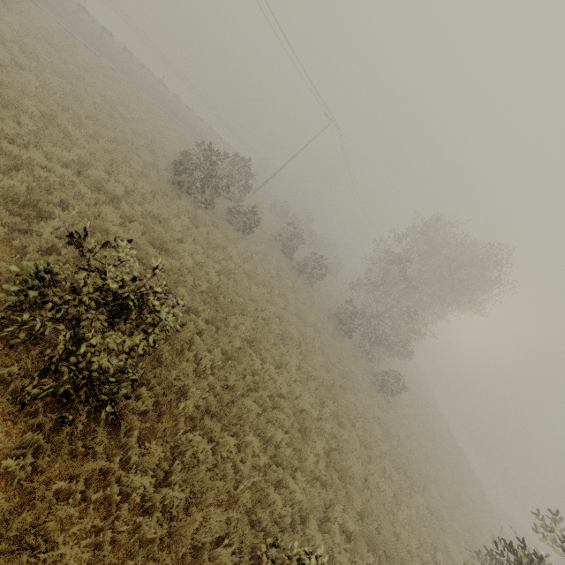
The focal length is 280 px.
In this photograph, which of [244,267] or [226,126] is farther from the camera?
[226,126]

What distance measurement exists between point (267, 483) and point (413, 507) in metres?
9.53

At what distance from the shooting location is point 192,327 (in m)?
8.38

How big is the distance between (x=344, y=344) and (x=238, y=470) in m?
16.4

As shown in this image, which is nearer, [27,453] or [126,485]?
[27,453]

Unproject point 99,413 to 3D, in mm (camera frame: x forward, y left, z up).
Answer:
(5047, 3273, -2342)

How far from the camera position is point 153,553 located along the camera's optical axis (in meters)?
4.73

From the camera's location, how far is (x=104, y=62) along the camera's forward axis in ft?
61.9

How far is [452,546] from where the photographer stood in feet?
42.7

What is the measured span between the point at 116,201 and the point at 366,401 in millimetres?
17419

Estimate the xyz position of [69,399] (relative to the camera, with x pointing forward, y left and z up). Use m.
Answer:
(4.57, 3.45, -1.89)

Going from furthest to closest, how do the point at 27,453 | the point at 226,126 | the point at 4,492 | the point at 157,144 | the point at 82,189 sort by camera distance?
the point at 226,126 → the point at 157,144 → the point at 82,189 → the point at 27,453 → the point at 4,492

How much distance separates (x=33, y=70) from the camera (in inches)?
451

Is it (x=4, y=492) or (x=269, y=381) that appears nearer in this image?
(x=4, y=492)

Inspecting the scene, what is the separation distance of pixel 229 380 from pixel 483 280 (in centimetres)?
2310

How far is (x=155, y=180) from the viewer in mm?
13977

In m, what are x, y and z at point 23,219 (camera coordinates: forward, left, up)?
(6.50, 5.96, 1.45)

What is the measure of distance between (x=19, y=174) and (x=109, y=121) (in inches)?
330

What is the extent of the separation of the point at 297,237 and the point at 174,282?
16.8 m

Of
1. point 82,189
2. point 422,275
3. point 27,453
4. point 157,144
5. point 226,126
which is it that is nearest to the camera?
point 27,453

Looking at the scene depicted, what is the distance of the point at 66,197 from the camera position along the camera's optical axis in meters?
8.20
